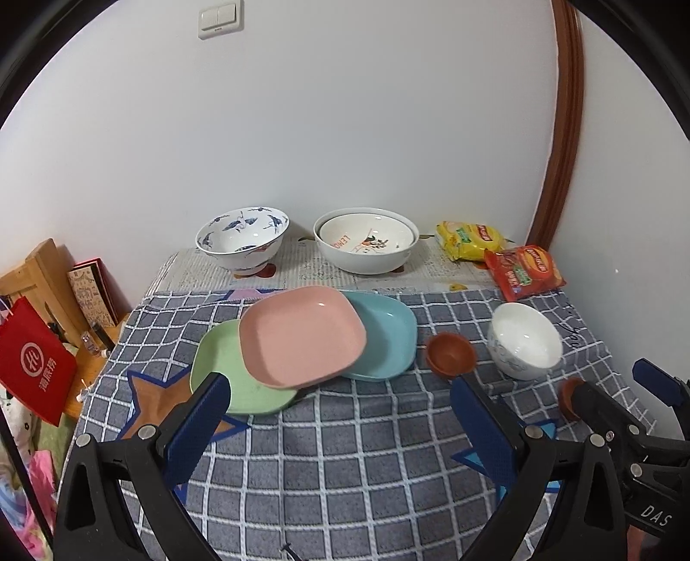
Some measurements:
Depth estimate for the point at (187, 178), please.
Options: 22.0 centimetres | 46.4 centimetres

46.4 centimetres

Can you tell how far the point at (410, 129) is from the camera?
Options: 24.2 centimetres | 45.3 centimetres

45.3 centimetres

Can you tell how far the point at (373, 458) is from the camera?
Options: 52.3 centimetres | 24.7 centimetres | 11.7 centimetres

24.7 centimetres

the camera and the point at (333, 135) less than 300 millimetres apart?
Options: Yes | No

No

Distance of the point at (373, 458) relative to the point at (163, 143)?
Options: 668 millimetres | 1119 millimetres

668 millimetres

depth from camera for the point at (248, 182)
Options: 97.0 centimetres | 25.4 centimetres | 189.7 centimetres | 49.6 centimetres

49.6 centimetres

